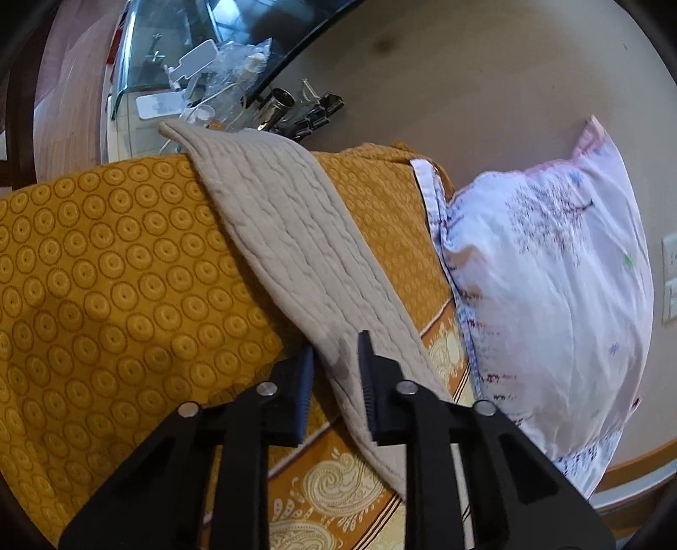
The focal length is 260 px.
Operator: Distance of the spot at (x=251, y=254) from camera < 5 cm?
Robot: No
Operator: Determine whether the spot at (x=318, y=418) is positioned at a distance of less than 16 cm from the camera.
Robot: Yes
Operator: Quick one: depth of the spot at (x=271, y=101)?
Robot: 40.4 cm
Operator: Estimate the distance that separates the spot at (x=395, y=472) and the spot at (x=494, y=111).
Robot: 51.0 cm
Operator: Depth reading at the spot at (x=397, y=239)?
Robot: 22.3 cm
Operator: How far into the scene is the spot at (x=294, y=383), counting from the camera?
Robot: 8.2 cm
